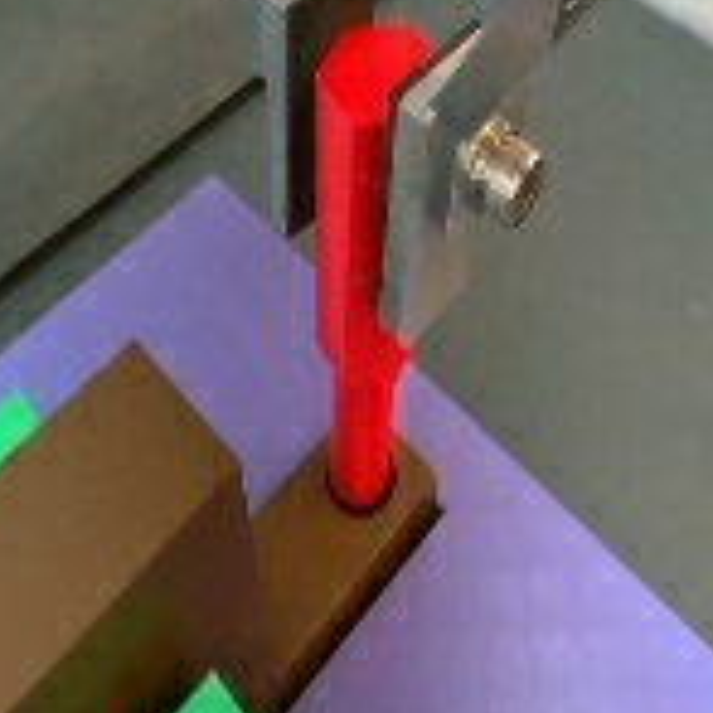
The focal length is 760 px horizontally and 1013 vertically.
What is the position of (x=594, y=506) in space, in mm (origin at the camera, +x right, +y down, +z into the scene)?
(84, 40, 274)

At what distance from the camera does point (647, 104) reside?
38.7 centimetres

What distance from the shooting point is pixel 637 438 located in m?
0.288

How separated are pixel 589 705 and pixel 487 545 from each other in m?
0.039

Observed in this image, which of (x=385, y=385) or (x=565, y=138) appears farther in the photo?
(x=565, y=138)

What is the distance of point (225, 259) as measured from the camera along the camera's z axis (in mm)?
259

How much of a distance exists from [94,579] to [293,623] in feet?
0.260

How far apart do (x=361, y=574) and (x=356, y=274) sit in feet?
0.224

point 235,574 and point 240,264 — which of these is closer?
point 235,574

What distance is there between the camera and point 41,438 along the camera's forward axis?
0.414 feet

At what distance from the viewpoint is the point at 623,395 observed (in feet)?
0.980

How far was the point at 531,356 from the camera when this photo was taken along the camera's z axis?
0.309 metres

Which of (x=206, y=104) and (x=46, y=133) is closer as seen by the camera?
(x=46, y=133)

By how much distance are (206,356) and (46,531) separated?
12.3 cm

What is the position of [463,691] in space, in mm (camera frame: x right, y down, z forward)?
(26, 62, 186)

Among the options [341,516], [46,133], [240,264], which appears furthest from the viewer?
[46,133]

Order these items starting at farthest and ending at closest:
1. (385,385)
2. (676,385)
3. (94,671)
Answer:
(676,385) → (385,385) → (94,671)

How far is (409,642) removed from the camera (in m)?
0.192

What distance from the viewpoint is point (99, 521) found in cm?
11.9

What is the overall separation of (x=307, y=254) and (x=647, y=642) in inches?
7.62

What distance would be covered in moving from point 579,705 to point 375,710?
4.9cm

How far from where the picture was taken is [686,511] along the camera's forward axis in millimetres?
273

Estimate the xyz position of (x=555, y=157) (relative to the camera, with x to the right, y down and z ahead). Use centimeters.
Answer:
(9.4, -7.0, 36.8)
